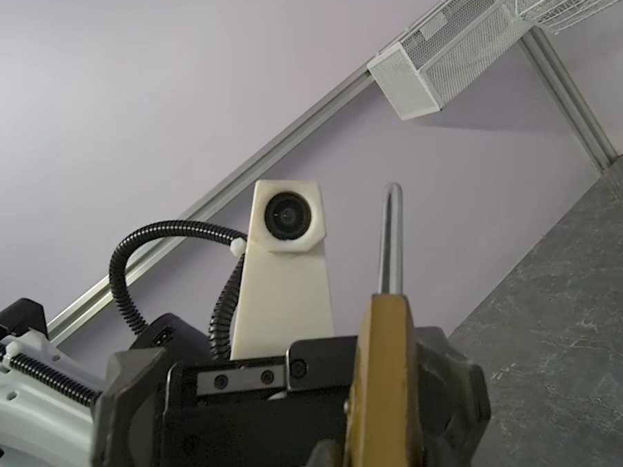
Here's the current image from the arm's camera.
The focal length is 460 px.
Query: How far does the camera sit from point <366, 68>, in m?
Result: Approximately 0.716 metres.
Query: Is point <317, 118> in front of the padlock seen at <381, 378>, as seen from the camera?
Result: no
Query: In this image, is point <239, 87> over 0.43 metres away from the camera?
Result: yes
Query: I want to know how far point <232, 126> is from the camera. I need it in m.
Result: About 0.719 metres from the camera.
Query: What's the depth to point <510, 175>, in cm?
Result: Depth: 78.5 centimetres.
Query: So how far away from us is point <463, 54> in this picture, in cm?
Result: 59.9 centimetres.
